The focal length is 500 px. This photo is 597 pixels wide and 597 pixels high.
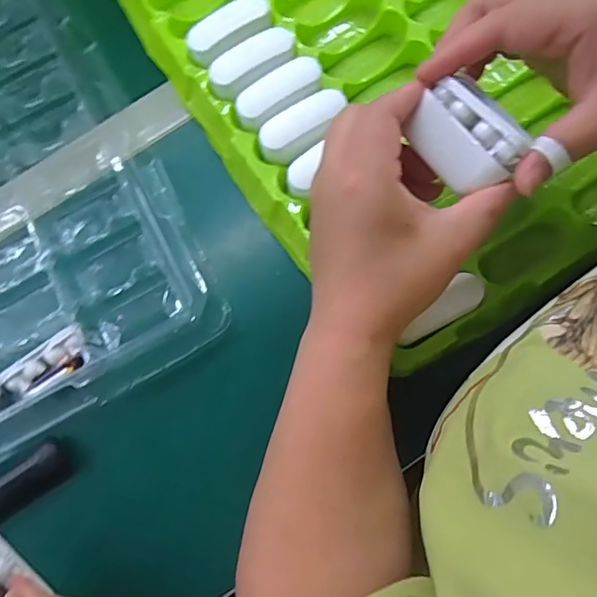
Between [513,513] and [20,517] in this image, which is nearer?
[513,513]

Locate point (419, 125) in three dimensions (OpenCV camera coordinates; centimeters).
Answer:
(6.5, -9.3, 27.0)

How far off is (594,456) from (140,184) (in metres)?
0.315

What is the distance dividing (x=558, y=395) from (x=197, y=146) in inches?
11.63

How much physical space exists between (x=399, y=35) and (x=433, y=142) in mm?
157

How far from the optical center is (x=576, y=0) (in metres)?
0.242

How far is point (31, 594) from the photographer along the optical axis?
0.269 metres

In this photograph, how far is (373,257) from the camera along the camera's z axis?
0.246m

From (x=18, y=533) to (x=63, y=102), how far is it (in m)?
0.308

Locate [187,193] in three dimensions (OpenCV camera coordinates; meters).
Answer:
(-0.082, -0.078, 0.372)

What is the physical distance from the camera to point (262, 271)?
1.169ft

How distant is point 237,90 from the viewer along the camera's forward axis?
1.153ft

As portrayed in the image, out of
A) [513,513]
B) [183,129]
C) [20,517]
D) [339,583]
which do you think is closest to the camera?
[513,513]

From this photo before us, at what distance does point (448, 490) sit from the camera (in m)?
0.227

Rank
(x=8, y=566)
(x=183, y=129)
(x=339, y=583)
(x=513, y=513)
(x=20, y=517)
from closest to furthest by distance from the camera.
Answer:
(x=513, y=513) < (x=339, y=583) < (x=8, y=566) < (x=20, y=517) < (x=183, y=129)

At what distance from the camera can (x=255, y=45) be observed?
1.125ft

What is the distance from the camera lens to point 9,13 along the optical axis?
0.406 meters

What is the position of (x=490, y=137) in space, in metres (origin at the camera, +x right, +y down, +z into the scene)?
(0.101, -0.085, 0.263)

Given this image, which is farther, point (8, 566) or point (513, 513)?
point (8, 566)

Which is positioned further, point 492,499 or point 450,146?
point 450,146

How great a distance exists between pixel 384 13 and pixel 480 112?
153 mm

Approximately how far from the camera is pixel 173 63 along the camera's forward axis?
0.375 metres
